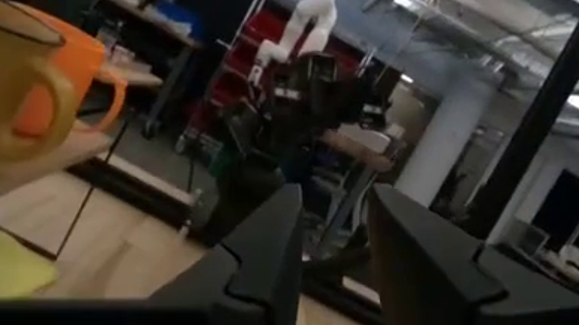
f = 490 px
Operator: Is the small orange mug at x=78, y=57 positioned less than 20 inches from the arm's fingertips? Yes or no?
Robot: Yes
